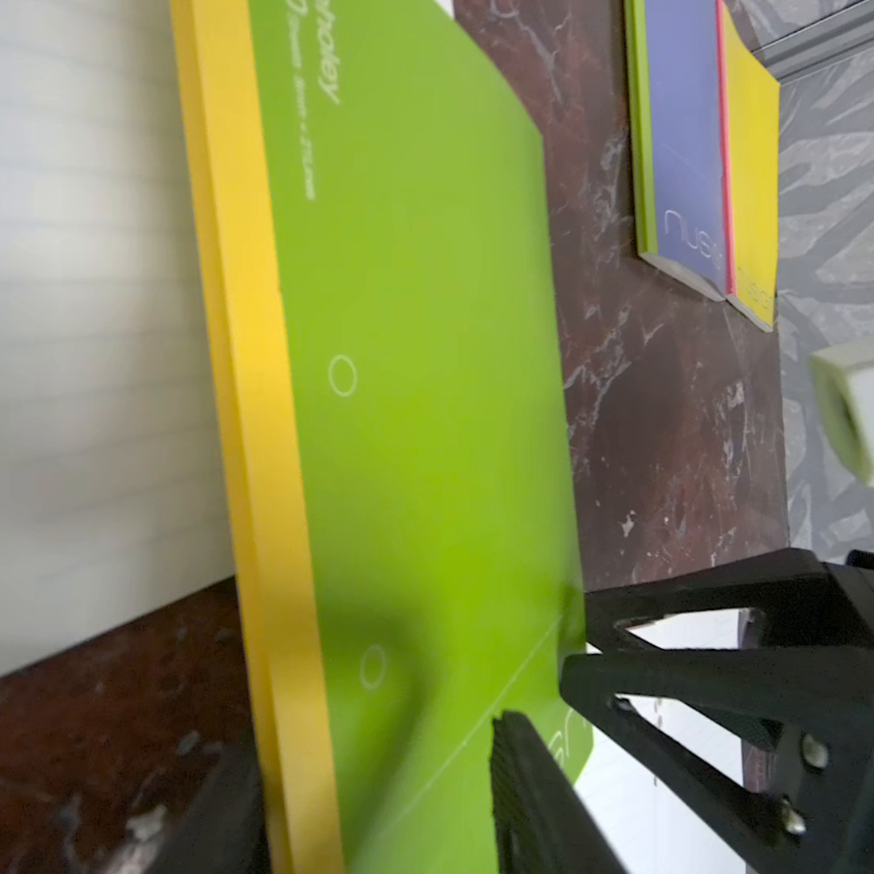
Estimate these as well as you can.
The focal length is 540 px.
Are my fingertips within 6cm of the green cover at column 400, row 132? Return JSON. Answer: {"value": false}
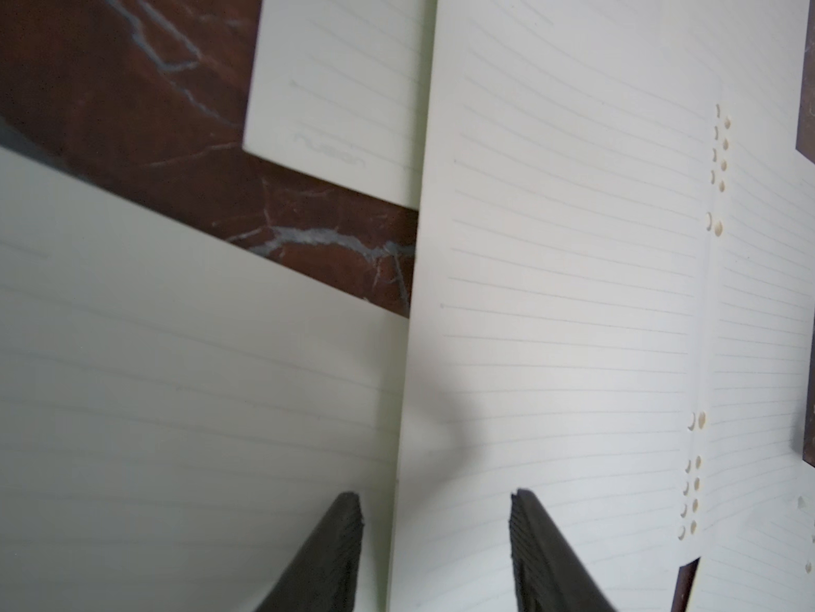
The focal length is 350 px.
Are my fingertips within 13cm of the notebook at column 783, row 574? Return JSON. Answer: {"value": false}
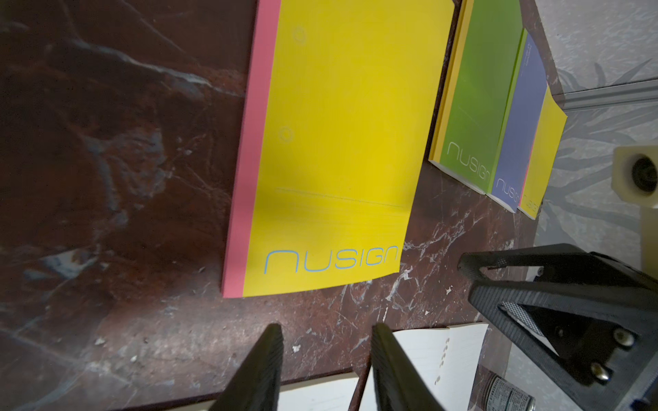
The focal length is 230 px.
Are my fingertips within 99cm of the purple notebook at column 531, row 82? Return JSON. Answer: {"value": true}
